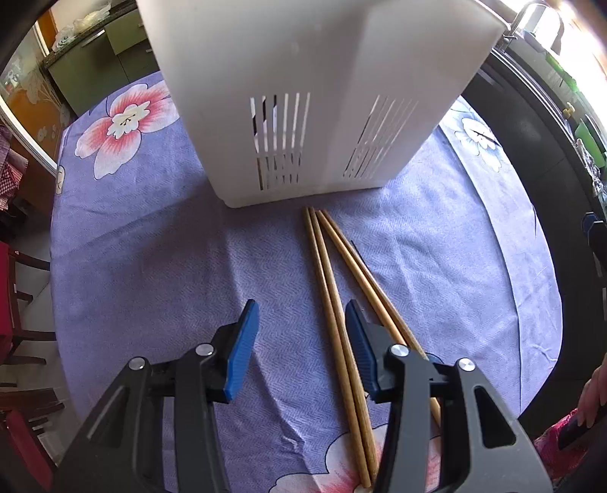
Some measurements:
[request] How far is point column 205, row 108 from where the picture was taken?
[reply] 7.2cm
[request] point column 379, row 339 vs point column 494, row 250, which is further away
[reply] point column 494, row 250
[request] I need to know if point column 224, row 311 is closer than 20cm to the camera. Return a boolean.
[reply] true
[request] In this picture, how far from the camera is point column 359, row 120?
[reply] 9.6cm
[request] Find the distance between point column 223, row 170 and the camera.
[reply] 11.5cm
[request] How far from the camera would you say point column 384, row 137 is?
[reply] 11.1cm
